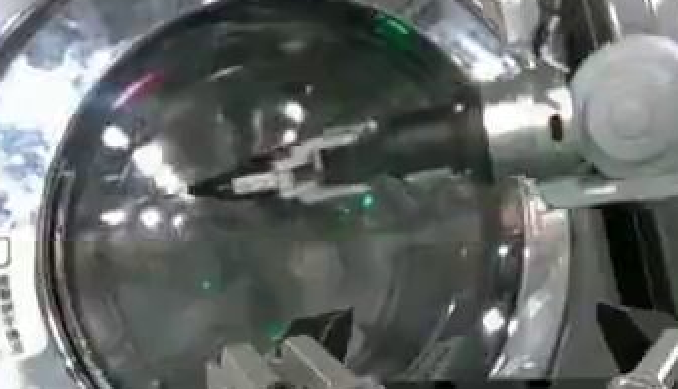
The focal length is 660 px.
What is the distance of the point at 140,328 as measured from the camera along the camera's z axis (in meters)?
0.593

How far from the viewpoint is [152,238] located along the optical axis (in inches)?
23.72

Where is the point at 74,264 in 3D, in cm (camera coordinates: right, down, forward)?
(-20.7, 5.5, 57.0)

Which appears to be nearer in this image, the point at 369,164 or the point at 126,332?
the point at 369,164

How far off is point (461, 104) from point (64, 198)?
332 mm

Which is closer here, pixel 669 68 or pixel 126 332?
pixel 669 68

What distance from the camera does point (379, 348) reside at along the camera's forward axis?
0.645 metres

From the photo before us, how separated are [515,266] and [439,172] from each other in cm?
24.6

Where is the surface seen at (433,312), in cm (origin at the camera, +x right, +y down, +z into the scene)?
(9.6, 11.6, 64.8)

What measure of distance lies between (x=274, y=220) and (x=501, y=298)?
23.0 cm

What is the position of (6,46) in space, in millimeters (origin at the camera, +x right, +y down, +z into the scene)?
(-255, -116, 555)

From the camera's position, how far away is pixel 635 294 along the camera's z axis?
749mm

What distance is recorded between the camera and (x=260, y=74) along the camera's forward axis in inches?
25.46

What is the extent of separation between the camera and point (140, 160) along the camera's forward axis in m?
0.600

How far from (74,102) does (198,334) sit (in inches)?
8.64

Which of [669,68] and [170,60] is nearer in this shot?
[669,68]

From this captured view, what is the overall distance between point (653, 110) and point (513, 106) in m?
0.087

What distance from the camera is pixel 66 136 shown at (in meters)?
0.562

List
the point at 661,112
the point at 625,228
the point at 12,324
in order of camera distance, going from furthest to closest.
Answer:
the point at 625,228 → the point at 12,324 → the point at 661,112

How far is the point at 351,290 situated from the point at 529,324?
0.176 m

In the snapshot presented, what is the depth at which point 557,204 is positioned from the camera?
1.422ft

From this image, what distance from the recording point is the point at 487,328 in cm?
62.5

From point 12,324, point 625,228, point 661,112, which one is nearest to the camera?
point 661,112
